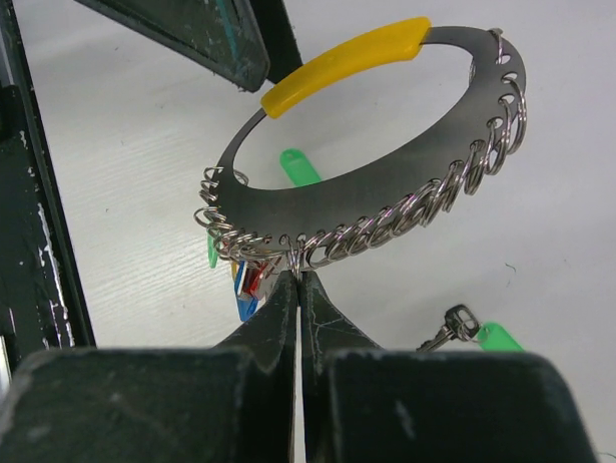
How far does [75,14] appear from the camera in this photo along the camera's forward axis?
0.35 metres

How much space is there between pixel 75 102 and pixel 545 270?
1.320 feet

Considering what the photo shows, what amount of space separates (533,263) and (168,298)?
0.895 ft

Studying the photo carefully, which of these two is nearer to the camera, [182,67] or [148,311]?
[148,311]

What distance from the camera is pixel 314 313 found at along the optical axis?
99 millimetres

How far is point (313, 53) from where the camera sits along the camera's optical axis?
1.111 feet

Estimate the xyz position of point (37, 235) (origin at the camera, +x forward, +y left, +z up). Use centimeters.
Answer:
(29.9, 21.0, -0.3)

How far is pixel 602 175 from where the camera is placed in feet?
1.01

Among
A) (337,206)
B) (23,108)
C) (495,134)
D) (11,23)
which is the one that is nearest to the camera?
(495,134)

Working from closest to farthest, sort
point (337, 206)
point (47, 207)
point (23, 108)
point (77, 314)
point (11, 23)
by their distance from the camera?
point (337, 206) → point (77, 314) → point (47, 207) → point (23, 108) → point (11, 23)

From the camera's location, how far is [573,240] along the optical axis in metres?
0.29

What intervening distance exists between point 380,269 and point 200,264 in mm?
134

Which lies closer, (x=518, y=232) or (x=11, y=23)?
(x=518, y=232)

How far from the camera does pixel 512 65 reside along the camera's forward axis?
119 millimetres

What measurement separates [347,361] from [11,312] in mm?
339

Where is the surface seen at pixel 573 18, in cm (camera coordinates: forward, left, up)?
(34.4, -23.4, 18.8)

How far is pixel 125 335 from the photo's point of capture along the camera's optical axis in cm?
28.2

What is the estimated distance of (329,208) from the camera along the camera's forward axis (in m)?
0.14

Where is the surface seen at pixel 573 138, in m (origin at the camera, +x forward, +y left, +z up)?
(0.316, -0.215, 0.075)

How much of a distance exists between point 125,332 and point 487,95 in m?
0.27

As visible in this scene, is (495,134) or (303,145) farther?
(303,145)

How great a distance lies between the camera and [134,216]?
30.4 cm

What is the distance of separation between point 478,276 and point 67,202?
0.32m
